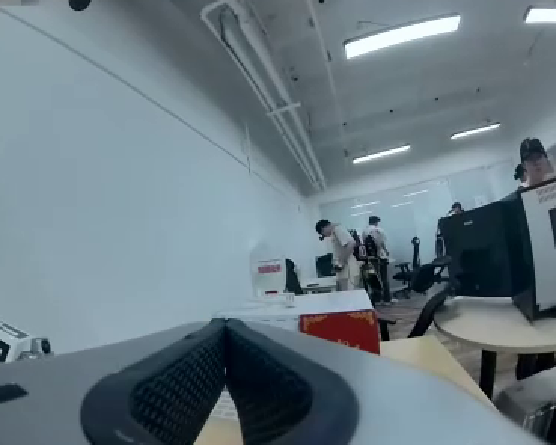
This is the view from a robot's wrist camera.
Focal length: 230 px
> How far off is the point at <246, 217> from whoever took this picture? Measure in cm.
214.6 centimeters
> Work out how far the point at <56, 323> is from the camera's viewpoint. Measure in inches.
19.6 inches
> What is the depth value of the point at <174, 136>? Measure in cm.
127.5 centimeters
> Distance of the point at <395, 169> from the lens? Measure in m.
5.353 meters
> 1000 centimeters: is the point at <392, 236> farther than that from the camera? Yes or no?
No
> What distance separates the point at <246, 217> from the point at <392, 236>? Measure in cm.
439.4 centimeters
